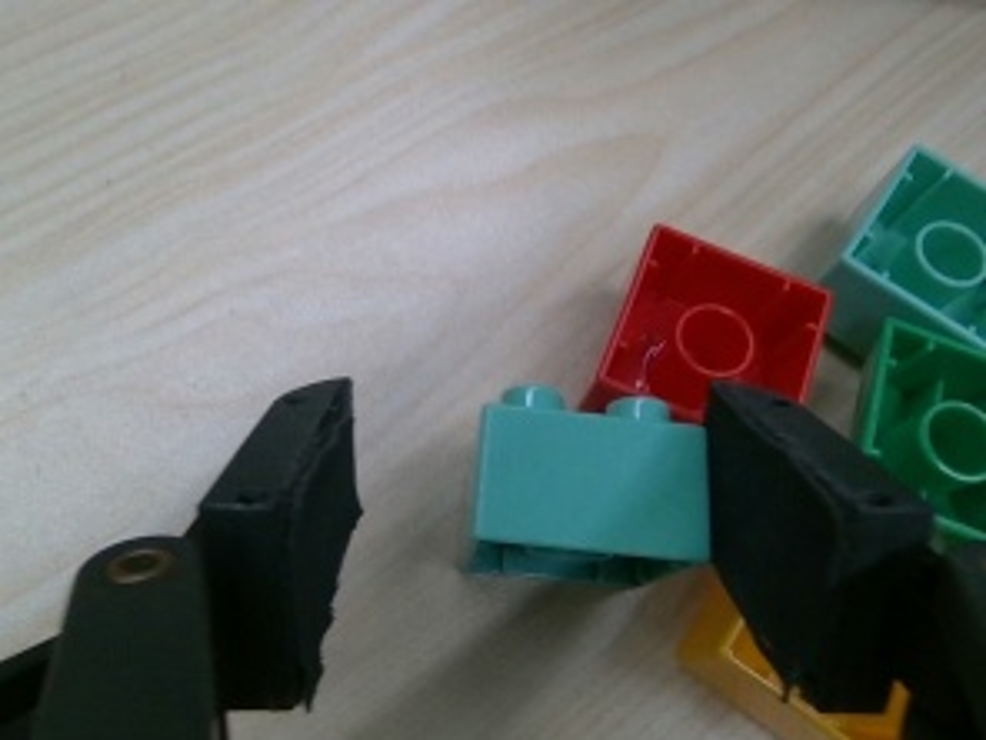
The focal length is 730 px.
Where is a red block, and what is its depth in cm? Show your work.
Location: (724, 318)
Edges: (621, 316), (807, 389)
Apparent size = sqrt((807 - 621)^2 + (389 - 316)^2) = 200 px
Real size ≈ 3.1 cm
Depth = focal length * real size / apparent size = 730 * 3.1 / 200 = 11.3 cm
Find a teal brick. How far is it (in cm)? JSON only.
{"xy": [954, 258], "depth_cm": 12.9}
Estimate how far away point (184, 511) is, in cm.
12.4
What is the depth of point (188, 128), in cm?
15.1
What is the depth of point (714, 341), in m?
0.120
